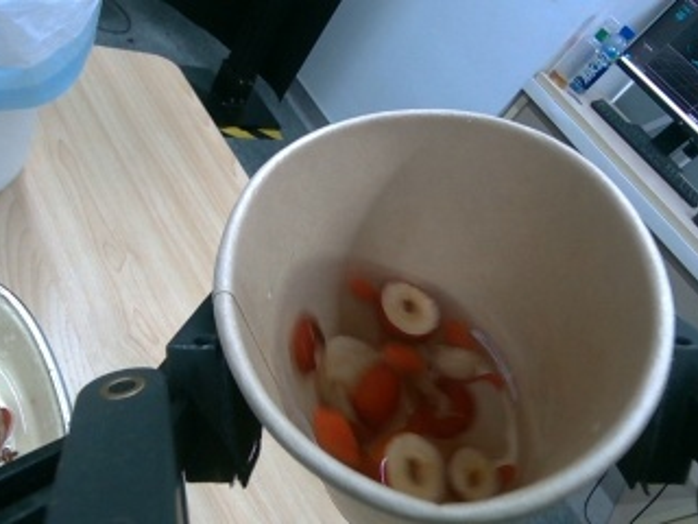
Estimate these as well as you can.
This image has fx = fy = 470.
[request] I need to know if the spot at pixel <583, 145> is closer than 20 inches to the camera. Answer yes or no.
[reply] no
[request] Kindly provide the distance between the spot at pixel <555, 66> and the desk at pixel <670, 230>. (in inches)
[reply] 21.8 inches
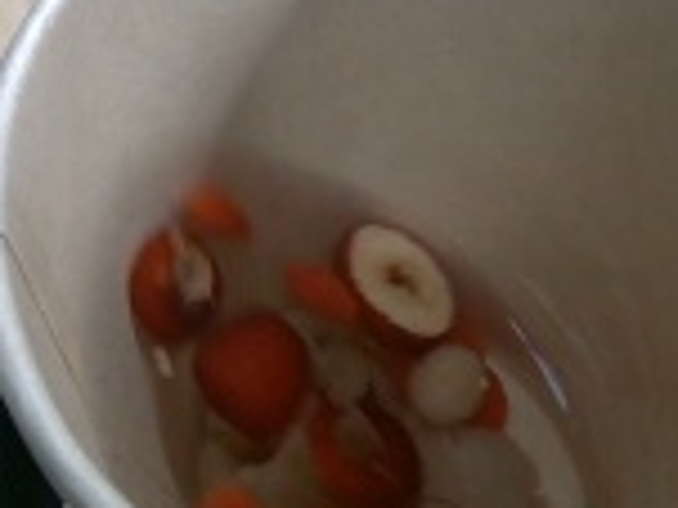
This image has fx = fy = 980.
[request] I need to know if the spot at pixel <536, 92> is closer than 3 inches to the camera. Answer yes or no.
[reply] no
[request] Kindly provide the distance between the spot at pixel <365, 105> and the cup at pixel <612, 78>. (in inches)
[reply] 1.3 inches
